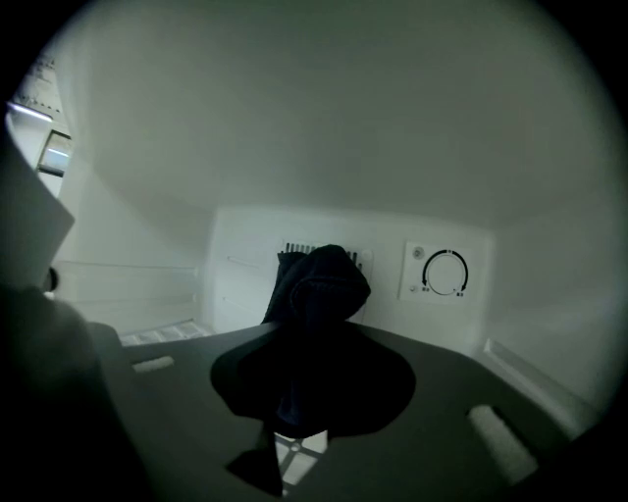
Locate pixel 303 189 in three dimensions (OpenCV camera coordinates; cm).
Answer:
(-1.0, -4.6, 11.1)

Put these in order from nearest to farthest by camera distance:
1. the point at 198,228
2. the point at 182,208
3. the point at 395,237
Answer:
the point at 395,237 < the point at 182,208 < the point at 198,228

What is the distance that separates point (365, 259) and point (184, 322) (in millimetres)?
257

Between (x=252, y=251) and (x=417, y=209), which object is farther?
(x=252, y=251)

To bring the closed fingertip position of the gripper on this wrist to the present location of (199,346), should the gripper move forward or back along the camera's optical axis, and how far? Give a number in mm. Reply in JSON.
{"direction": "back", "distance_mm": 61}

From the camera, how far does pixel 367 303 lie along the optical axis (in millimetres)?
123

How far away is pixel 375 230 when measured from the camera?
125 mm

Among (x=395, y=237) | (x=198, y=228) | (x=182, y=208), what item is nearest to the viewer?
(x=395, y=237)

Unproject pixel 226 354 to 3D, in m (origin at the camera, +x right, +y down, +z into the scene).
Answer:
(-0.036, 0.042, 0.046)

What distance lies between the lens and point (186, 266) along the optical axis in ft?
0.551

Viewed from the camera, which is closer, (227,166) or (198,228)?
(227,166)

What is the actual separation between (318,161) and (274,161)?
0.027 meters

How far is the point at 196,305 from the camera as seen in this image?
179 millimetres

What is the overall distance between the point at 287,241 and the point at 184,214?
0.482ft

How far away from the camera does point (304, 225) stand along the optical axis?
0.482 ft

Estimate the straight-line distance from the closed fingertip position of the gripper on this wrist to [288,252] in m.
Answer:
0.066

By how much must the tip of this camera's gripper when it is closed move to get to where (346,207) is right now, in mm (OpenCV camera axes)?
(34, -89, 19)

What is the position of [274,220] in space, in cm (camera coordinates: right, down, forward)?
(-4.6, -3.2, 15.8)

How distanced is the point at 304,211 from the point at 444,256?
13.5 centimetres

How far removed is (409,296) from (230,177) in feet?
0.584

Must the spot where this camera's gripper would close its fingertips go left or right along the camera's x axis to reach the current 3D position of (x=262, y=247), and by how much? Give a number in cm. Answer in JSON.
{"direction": "left", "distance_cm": 5.3}

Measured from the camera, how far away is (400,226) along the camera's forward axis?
0.118 m

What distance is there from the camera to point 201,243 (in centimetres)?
18.5

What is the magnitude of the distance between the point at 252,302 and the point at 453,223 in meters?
0.219

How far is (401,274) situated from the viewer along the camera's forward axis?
0.378 ft

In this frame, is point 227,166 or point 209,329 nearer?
point 227,166

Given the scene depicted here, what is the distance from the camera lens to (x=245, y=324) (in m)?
0.164
